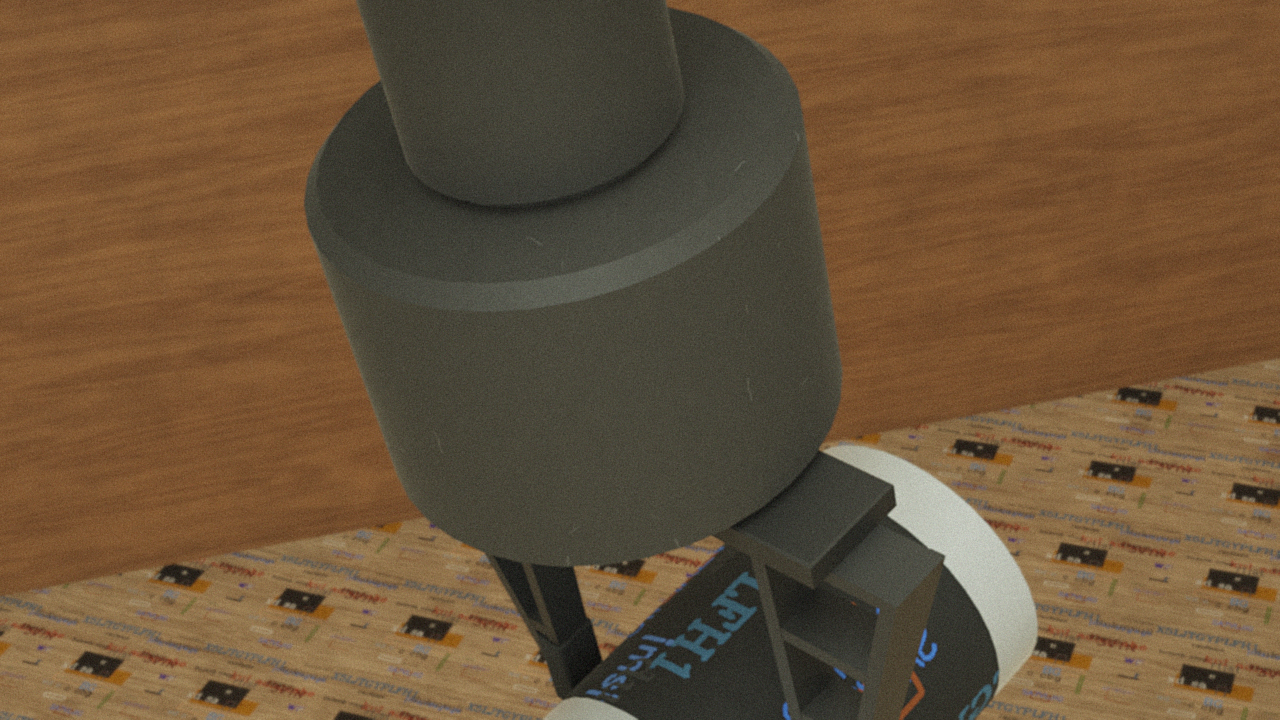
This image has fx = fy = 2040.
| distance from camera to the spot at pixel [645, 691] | 0.42 m |
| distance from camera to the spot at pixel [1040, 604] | 2.06 m |
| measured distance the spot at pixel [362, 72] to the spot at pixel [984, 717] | 0.86 m |
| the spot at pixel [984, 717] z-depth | 1.93 m |
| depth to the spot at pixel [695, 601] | 0.44 m |
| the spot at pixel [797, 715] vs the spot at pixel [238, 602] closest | the spot at pixel [797, 715] |
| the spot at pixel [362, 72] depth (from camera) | 1.98 m |
